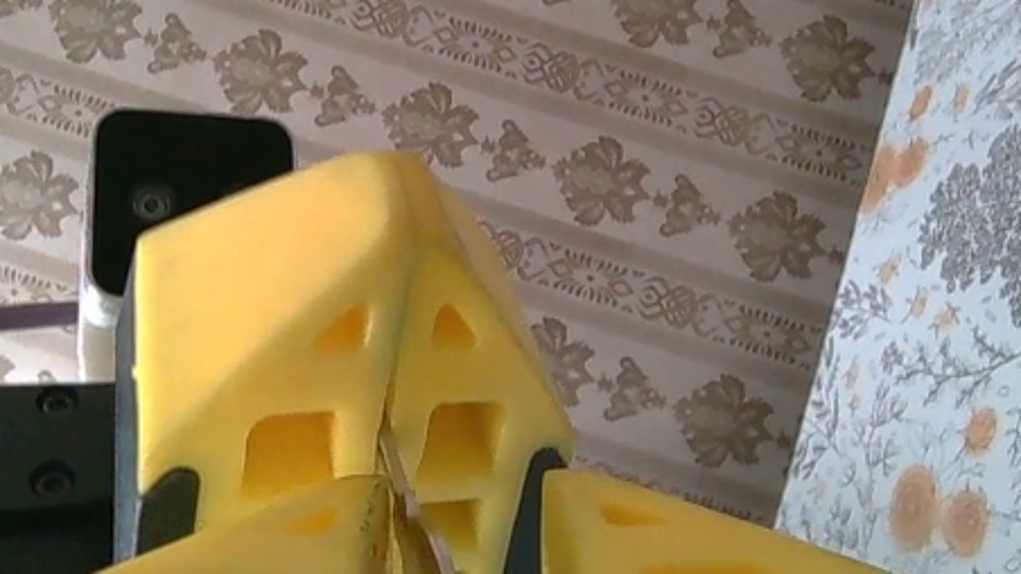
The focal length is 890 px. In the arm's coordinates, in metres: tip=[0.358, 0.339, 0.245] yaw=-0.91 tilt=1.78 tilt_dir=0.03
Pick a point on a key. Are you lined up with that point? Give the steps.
Key: at (412, 527)
Where the gripper would land, going straight down: (467, 511)
Offset right in the picture ≈ -0.004 m
Offset up in the picture ≈ 0.004 m
Picture right, in the arm's axes = (cos(yaw), sin(yaw)) = (cos(-0.91), sin(-0.91)) = (0.614, -0.790)
Picture up, in the arm's axes = (-sin(yaw), cos(yaw)) = (0.790, 0.614)
Move = offset right × picture right + offset up × picture up = -0.004 × (0.614, -0.790) + 0.004 × (0.790, 0.614) = (0.001, 0.006) m
Goal = tip + move = (0.358, 0.339) + (0.001, 0.006) = (0.359, 0.345) m
Distance to move = √(0.001² + 0.006²) = 0.006 m
Lined up (within 0.02 m)? 0.006 < 0.02, so yes
